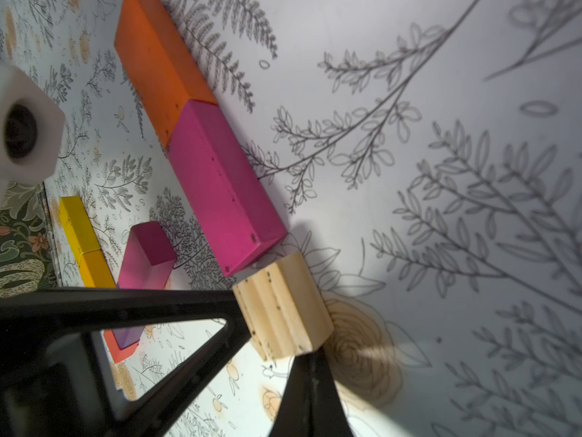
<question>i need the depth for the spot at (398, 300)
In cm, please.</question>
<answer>roughly 7.2 centimeters</answer>
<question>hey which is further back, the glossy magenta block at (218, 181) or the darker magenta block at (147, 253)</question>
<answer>the darker magenta block</answer>
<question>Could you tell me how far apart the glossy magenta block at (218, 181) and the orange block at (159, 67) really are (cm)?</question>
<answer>roughly 5.5 centimeters</answer>
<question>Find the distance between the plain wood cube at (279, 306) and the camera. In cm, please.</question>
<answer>roughly 8.5 centimeters</answer>
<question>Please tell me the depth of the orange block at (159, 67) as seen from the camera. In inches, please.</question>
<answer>roughly 4.2 inches</answer>
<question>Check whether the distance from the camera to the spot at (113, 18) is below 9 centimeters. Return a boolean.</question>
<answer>false</answer>
